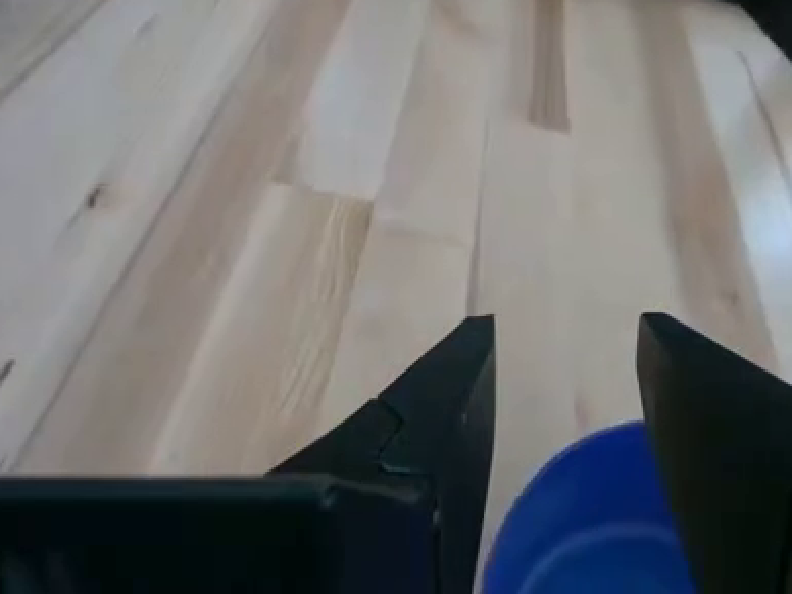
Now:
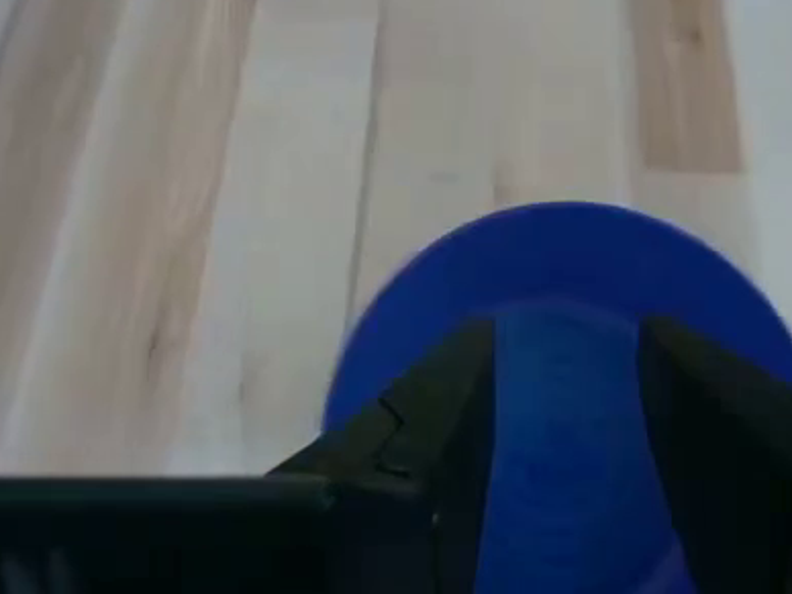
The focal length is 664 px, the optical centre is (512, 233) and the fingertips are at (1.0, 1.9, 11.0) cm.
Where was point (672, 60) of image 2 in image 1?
[718, 314]
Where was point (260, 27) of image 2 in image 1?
[370, 252]
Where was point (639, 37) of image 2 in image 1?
[688, 294]
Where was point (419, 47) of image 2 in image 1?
[507, 283]
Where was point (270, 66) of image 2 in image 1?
[379, 287]
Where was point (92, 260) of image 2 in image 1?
[198, 442]
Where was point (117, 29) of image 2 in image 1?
[247, 236]
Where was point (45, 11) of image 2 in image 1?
[187, 213]
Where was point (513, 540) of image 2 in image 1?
out of view
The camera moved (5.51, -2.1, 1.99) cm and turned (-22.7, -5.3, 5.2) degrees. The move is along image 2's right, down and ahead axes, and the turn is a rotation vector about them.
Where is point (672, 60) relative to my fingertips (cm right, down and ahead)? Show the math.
In image 1: (718, 314)
Lens distortion: small
Without the rotation = (718, 314) rotated by (22.7, 5.3, -5.2) degrees = (792, 20)
Disparity in x = 792 - 672 = 120 px
Pixels from centre = 792 - 512 = 280 px
Depth = (focal length × move right - pixels from centre × move ahead) / disparity = (664 × 5.51 - 280 × 1.99) / 120 = (3658.64 - 557.2) / 120 = 3101.44 / 120 = 25.8 cm
Right of the camera = (x - centre x) × depth / focal length = (672 - 512) × 25.8 / 664 = 6.2 cm
Down from the camera = (y - centre y) × depth / focal length = (60 - 233) × 25.8 / 664 = -6.7 cm
Offset = (right, down, depth) - fingertips = (6.2, -6.7, 25.8) - (1.0, 1.9, 11.0) = (5.2, -8.6, 14.8) cm
Between the fingers? no
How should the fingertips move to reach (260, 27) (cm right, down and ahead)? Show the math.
In image 1: (370, 252)
Lens distortion: small
Without the rotation = (370, 252) rotated by (22.7, 5.3, -5.2) degrees = (417, -9)
Disparity in x = 417 - 260 = 157 px
Pixels from centre = 417 - 512 = -95 px
Depth = (focal length × move right - pixels from centre × move ahead) / disparity = (664 × 5.51 - (-95) × 1.99) / 157 = (3658.64 - (-189.05)) / 157 = 3847.69 / 157 = 24.5 cm
Right of the camera = (x - centre x) × depth / focal length = (260 - 512) × 24.5 / 664 = -9.3 cm
Down from the camera = (y - centre y) × depth / focal length = (27 - 233) × 24.5 / 664 = -7.6 cm
Offset = (right, down, depth) - fingertips = (-9.3, -7.6, 24.5) - (1.0, 1.9, 11.0) = (-10.3, -9.5, 13.5) cm
Between the fingers? no
